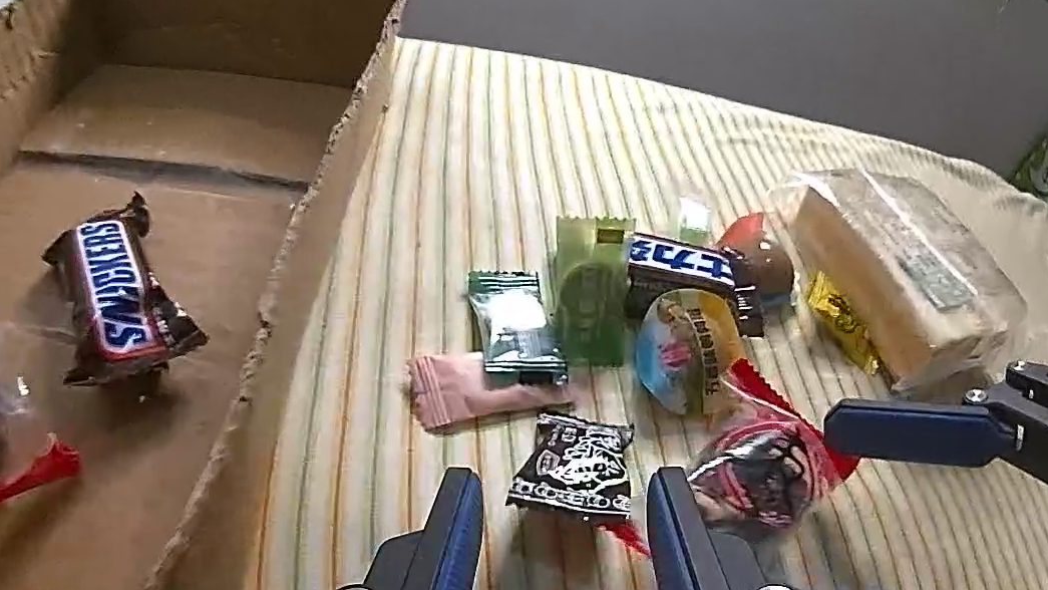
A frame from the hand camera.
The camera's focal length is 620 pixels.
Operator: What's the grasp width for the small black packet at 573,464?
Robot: 25 millimetres.
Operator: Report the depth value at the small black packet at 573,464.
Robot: 150 millimetres.
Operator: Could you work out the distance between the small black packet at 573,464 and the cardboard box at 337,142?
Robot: 98 millimetres.
